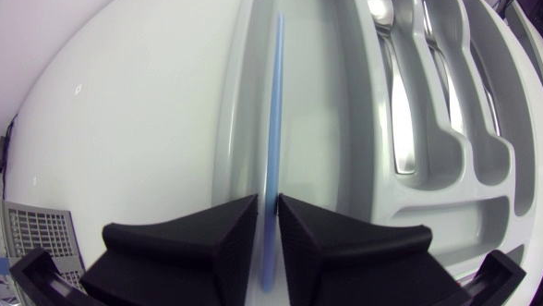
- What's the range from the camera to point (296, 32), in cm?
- 17.4 centimetres.
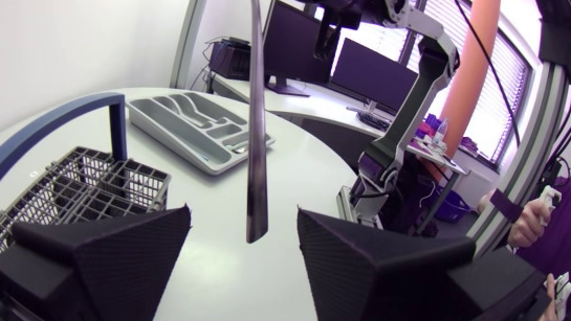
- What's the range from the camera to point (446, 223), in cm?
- 239.7 centimetres.
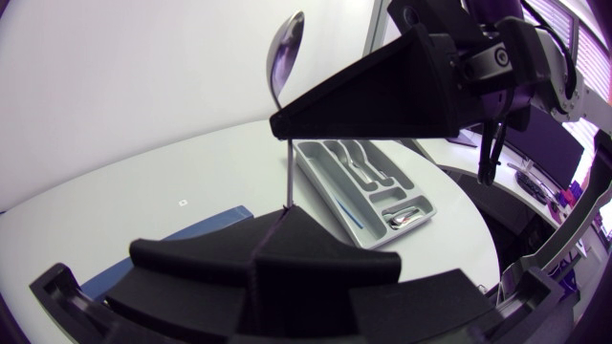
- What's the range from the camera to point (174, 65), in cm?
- 51.3 centimetres.
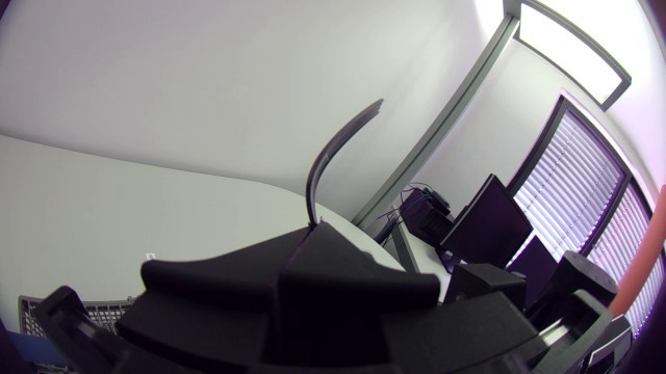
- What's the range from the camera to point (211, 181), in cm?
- 59.5 centimetres.
